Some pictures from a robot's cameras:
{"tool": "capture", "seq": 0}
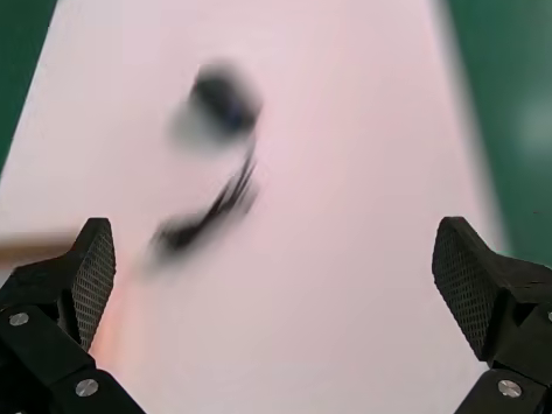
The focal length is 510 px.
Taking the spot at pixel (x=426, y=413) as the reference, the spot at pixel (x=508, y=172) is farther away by 6 cm.
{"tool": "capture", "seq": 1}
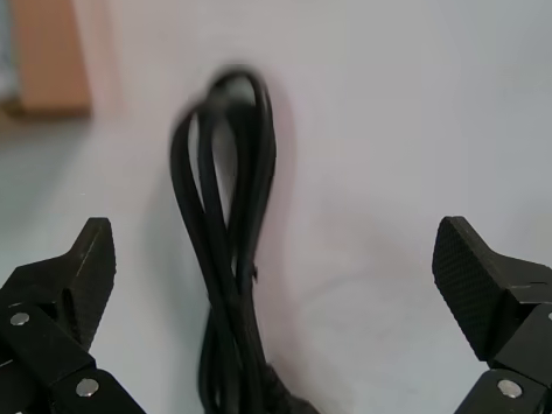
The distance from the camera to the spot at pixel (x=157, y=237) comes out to 28 cm.
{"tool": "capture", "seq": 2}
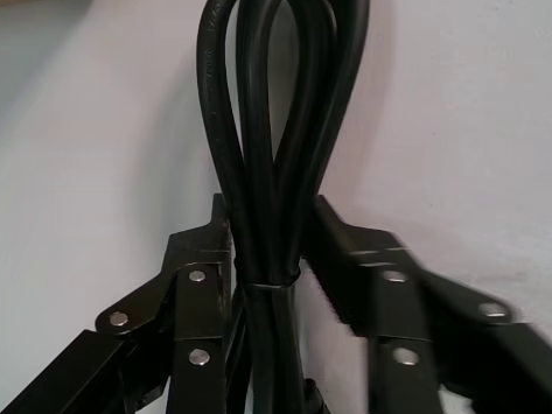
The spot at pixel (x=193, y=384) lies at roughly 9 cm from the camera.
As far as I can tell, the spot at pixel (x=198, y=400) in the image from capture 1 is 29 cm from the camera.
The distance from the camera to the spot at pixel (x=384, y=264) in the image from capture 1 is 24 cm.
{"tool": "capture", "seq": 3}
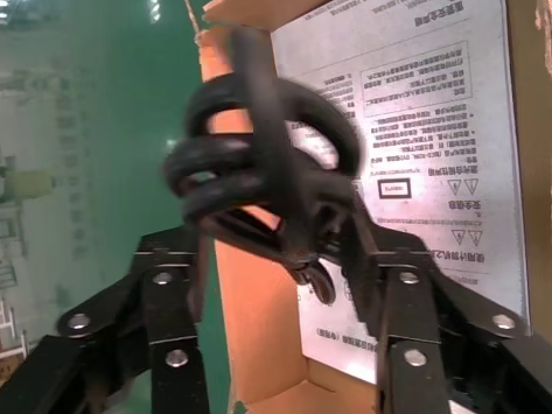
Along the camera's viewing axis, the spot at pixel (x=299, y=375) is 33 cm out.
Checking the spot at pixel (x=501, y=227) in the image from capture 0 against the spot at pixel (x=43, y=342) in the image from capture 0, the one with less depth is the spot at pixel (x=43, y=342) in the image from capture 0.
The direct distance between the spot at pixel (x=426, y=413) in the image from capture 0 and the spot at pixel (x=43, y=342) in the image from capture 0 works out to 34 cm.
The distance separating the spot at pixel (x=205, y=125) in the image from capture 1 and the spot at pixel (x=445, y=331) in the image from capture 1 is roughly 15 cm.
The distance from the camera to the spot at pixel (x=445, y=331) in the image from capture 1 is 24 cm.
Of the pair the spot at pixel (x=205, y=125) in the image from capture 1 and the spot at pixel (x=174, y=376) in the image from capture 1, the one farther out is the spot at pixel (x=174, y=376) in the image from capture 1.
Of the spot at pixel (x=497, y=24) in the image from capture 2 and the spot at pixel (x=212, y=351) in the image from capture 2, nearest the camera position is the spot at pixel (x=212, y=351) in the image from capture 2.
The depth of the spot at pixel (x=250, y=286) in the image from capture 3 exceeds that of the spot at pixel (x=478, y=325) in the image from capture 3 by 21 cm.
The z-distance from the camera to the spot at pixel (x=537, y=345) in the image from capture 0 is 10 cm.
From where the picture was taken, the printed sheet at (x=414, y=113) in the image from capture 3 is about 24 cm away.
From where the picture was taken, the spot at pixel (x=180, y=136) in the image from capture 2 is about 19 cm away.
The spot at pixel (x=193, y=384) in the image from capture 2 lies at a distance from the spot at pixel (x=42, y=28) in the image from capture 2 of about 17 cm.
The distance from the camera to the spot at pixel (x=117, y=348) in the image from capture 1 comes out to 31 cm.
